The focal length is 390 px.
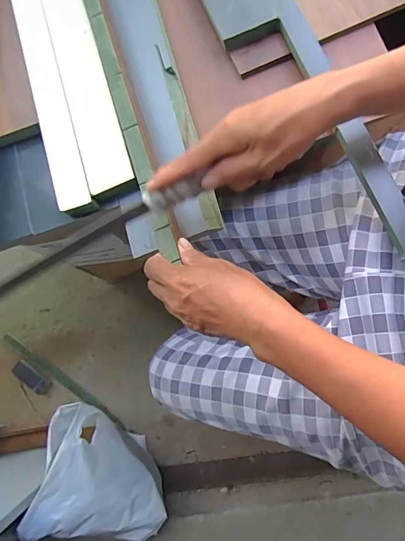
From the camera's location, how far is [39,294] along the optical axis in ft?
3.489

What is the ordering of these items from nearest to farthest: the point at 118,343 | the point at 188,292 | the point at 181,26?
the point at 188,292, the point at 181,26, the point at 118,343

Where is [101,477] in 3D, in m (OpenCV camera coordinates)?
(-0.173, 0.373, 0.775)

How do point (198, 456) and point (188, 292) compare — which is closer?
point (188, 292)

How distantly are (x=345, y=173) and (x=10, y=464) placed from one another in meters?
0.927

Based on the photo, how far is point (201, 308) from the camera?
314mm

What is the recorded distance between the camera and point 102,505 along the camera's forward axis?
2.456ft

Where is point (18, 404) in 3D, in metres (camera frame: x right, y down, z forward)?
(-0.419, 0.312, 1.033)

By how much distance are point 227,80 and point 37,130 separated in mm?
215

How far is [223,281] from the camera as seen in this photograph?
12.11 inches

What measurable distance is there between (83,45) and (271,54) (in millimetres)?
207

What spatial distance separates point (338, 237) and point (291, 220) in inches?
2.34

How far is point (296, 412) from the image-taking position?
393 mm

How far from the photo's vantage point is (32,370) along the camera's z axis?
101.1 cm

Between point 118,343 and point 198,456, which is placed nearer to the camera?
point 198,456

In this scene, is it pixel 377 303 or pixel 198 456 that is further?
pixel 198 456

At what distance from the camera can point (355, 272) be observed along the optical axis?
0.368 metres

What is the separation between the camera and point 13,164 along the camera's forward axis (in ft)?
1.480

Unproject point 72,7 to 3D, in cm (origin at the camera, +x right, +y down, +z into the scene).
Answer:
(-13.6, -29.0, 43.9)

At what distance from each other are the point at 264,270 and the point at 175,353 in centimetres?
15.2

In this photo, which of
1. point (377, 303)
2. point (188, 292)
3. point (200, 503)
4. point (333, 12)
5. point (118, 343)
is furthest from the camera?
point (118, 343)

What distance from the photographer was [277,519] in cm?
79.6

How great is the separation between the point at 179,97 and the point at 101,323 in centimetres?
71.4
